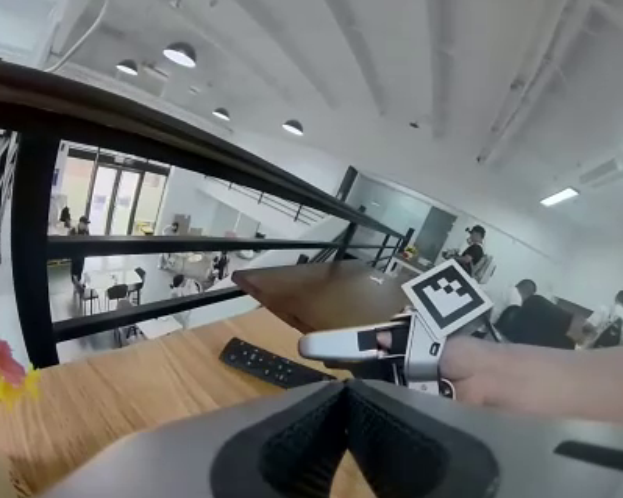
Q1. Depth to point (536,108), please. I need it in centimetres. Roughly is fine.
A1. The camera is 211 centimetres from point (536,108).

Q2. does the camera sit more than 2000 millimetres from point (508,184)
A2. yes

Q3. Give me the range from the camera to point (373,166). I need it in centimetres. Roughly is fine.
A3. It's 574 centimetres away.

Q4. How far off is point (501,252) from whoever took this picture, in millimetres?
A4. Maybe 4307 millimetres.

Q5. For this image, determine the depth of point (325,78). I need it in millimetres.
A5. The camera is 4790 millimetres from point (325,78).

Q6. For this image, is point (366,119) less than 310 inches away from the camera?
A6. yes

